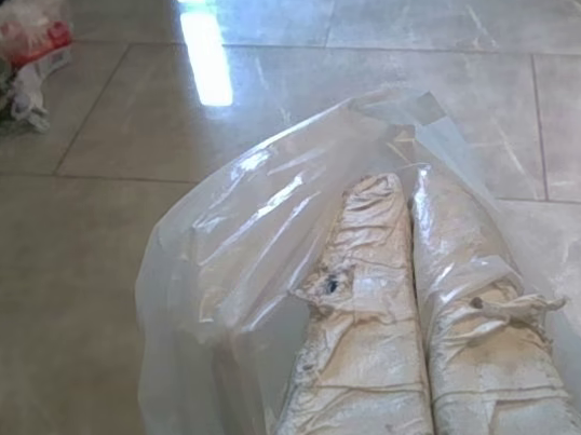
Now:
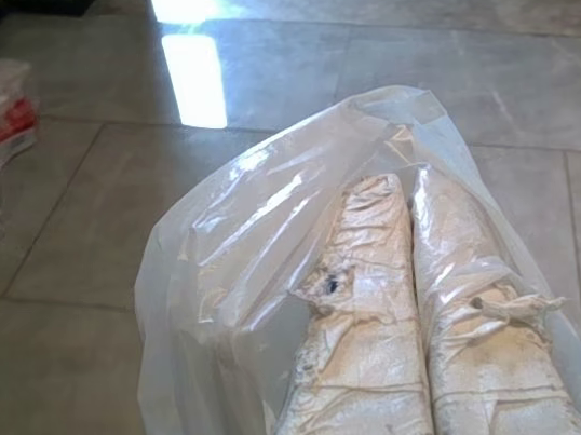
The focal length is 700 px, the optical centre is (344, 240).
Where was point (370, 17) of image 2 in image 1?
out of view
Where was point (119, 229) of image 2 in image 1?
[149, 122]
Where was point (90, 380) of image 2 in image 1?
[132, 230]
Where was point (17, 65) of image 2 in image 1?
out of view
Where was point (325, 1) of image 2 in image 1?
out of view
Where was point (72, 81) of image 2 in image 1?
[100, 13]
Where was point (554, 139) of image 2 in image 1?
[523, 46]
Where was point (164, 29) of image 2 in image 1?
out of view
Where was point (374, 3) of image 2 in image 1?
out of view
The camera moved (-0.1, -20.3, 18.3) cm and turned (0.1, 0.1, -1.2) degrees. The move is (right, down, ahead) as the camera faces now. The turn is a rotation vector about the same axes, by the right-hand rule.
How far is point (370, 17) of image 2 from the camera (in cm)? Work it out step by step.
Same point in image 1: out of view, so can't triangulate
Estimated depth: about 151.0 cm
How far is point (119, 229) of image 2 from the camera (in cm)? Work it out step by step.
Same point in image 1: (149, 122)
Lens distortion: small
With the camera's turn undone = (149, 122) rotated by (-0.1, -0.1, 1.2) degrees = (150, 119)
Disparity in y = 119 - 229 = -110 px
Pixels from centre = 119 - 240 = -121 px
Depth = (focal length * move down - pixels from centre * move ahead) / disparity = (700 * (-20.3) - (-121) * 18.3) / (-110) = (-14210 - (-2214.3)) / (-110) = -11995.7 / (-110) = 109.1 cm
